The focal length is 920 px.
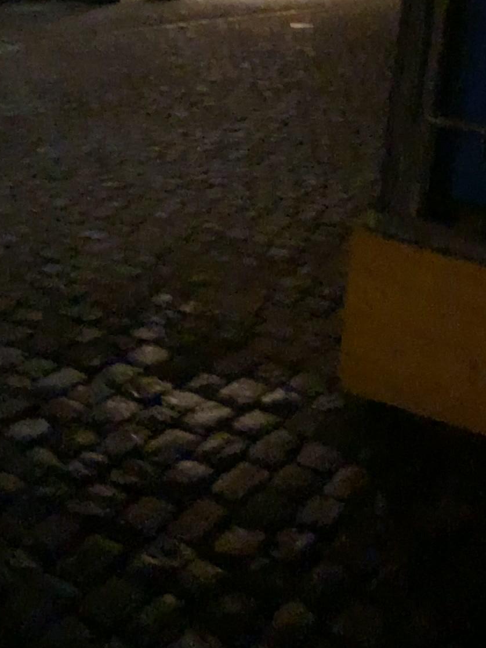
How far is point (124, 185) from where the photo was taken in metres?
4.69

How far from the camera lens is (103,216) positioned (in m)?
4.27

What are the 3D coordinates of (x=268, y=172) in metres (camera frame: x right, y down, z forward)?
(0.14, -0.82, 4.90)

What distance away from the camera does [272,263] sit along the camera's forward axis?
3.71 m

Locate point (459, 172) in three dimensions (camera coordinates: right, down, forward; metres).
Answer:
(0.58, -0.41, 2.43)

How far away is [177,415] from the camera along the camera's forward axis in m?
2.66

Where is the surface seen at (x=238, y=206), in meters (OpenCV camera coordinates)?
(-0.02, -0.56, 4.37)

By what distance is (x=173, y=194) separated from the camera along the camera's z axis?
457 centimetres

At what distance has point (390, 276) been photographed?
247 cm

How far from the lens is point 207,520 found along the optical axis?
7.28ft

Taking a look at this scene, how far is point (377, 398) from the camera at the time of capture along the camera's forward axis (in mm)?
2640

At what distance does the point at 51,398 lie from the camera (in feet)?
9.04
